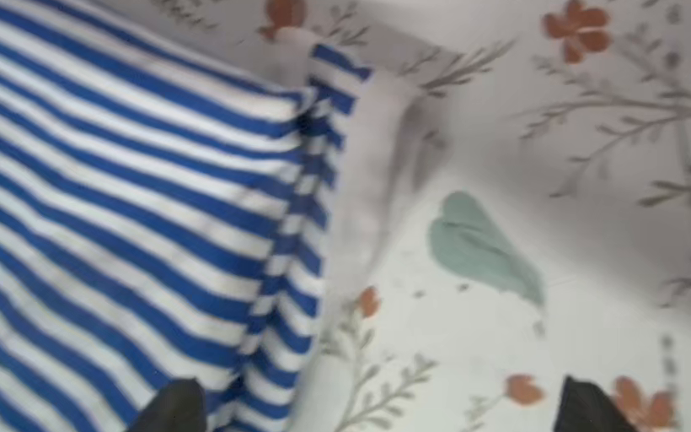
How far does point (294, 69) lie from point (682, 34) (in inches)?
3.89

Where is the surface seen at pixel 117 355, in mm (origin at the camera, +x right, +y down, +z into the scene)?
(-61, 33, 167)

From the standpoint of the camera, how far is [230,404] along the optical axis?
157 mm

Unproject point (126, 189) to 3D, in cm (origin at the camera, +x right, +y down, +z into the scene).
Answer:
(-6.0, -0.9, 16.4)

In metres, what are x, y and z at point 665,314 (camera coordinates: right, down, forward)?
(0.070, 0.019, 0.125)

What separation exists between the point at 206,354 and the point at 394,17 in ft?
0.30

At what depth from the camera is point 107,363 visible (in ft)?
0.56

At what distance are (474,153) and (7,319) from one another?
15.1 cm

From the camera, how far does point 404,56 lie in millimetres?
143

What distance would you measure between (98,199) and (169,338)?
44 mm

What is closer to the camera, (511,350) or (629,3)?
(629,3)

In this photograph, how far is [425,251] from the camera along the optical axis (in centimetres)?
14.7

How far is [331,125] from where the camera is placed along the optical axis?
14.1 cm

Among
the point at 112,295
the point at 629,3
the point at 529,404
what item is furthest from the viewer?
the point at 112,295

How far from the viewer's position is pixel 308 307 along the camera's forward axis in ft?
0.49

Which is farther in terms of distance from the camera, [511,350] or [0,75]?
[0,75]

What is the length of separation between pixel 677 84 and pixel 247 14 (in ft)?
0.38

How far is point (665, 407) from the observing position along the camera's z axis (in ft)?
0.42

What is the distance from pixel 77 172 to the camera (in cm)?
17.1

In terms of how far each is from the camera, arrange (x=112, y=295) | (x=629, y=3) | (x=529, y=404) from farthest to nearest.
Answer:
(x=112, y=295), (x=529, y=404), (x=629, y=3)

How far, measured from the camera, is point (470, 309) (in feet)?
0.47

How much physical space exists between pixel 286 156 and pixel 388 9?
0.04 metres
